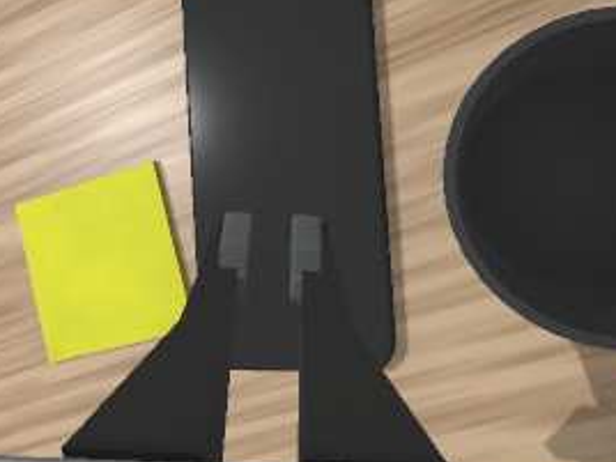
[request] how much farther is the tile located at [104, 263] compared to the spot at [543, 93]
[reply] 1.9 in
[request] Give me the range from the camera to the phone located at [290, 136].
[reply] 9.5 in
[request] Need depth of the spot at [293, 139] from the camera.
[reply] 9.5 in
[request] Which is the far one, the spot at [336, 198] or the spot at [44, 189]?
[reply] the spot at [44, 189]
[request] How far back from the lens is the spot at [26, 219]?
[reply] 11.0 in
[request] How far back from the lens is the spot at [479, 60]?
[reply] 9.1 in
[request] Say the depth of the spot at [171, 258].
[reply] 10.3 in
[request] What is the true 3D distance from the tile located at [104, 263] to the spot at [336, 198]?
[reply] 4.1 in
